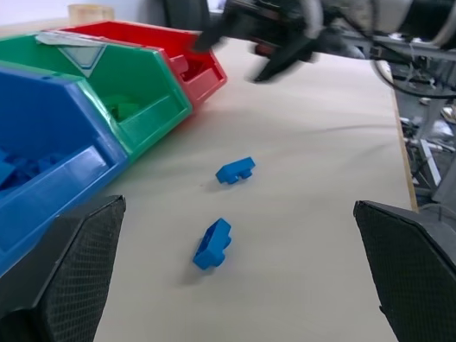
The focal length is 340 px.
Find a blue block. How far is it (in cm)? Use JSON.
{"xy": [237, 169], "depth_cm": 28.6}
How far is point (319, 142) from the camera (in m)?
0.373
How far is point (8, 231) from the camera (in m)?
0.169
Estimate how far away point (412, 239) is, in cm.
7.3
